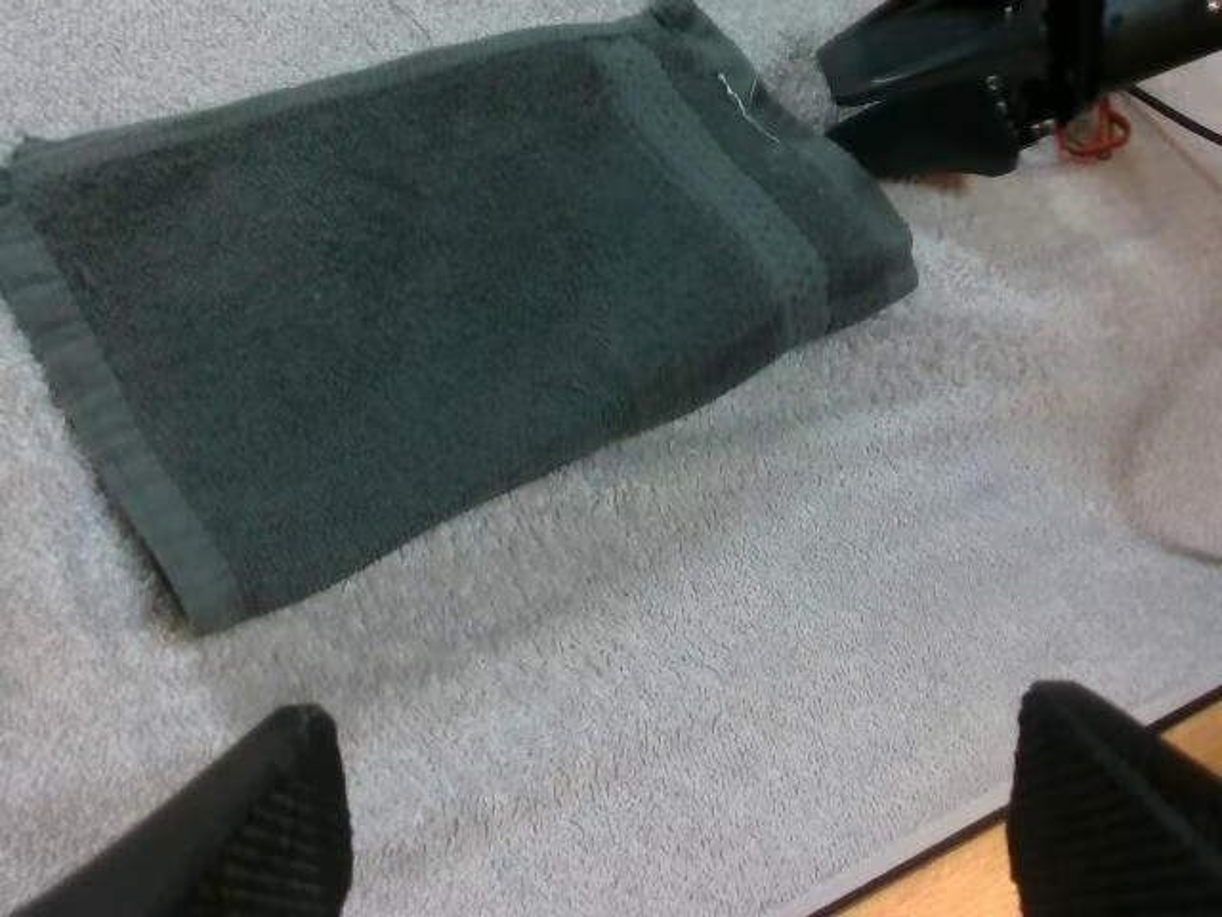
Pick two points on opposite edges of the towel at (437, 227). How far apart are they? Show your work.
Real size ~ 14.2 cm
Edges: (362, 71), (554, 468)
Apparent size = sqrt((554 - 362)**2 + (468 - 71)**2) = 441 px
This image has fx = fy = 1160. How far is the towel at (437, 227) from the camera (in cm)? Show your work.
Distance = focal length * real size / apparent size = 1160 * 14.2 / 441 = 37.4 cm
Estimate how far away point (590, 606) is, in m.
0.348
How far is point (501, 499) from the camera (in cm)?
34.5
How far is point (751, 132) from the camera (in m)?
0.441
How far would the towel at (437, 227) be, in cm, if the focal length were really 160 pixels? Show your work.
Distance = focal length * real size / apparent size = 160 * 14.2 / 441 = 5.2 cm
